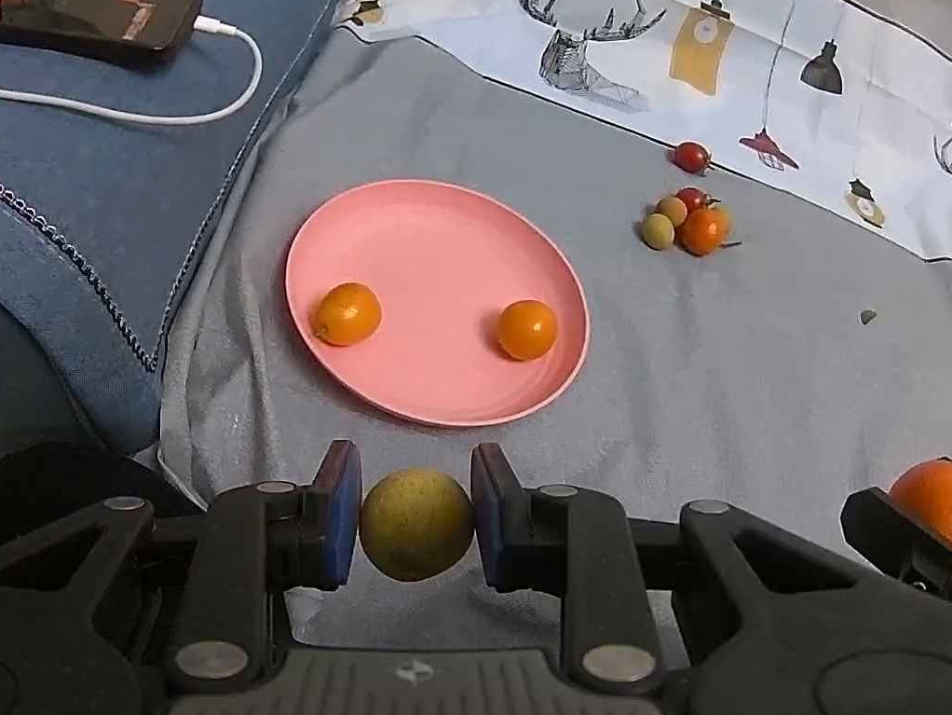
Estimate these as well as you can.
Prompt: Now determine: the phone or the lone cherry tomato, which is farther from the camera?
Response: The lone cherry tomato.

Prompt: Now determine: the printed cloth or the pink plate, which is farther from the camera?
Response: The printed cloth.

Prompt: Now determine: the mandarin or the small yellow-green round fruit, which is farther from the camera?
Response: The mandarin.

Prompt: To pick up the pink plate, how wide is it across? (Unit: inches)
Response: 7.9 in.

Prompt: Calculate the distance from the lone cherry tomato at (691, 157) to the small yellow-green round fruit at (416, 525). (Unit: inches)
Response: 23.1 in.

